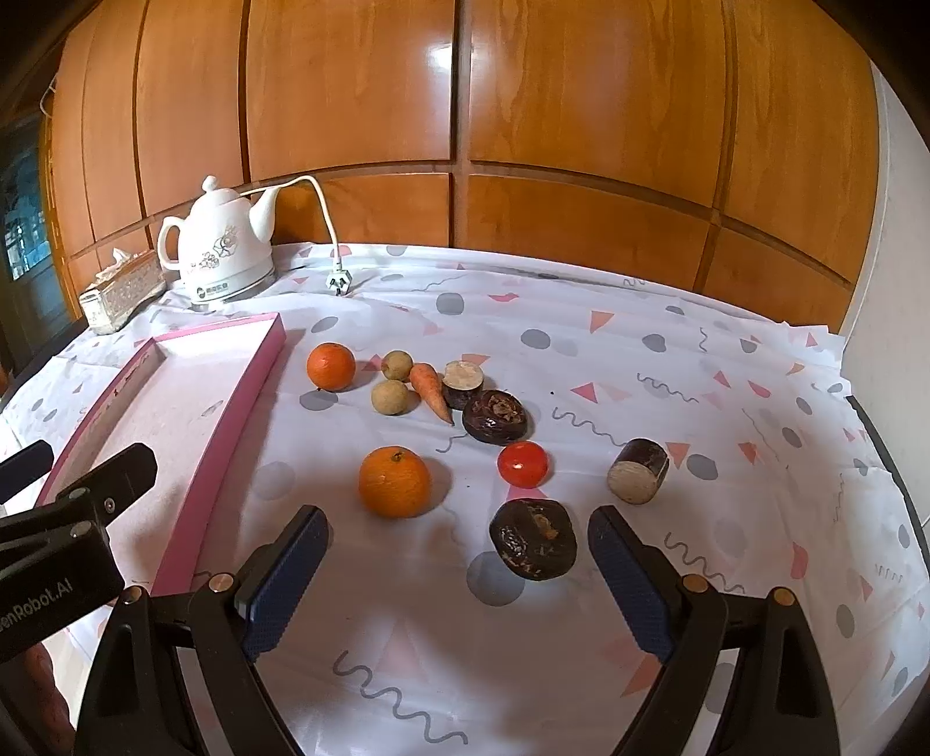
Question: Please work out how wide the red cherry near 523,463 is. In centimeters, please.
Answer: About 3.2 centimeters.

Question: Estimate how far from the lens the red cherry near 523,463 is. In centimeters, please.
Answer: About 20.5 centimeters.

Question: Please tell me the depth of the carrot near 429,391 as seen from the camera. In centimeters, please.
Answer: About 26.3 centimeters.

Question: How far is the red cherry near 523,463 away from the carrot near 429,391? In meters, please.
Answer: About 0.094 meters.

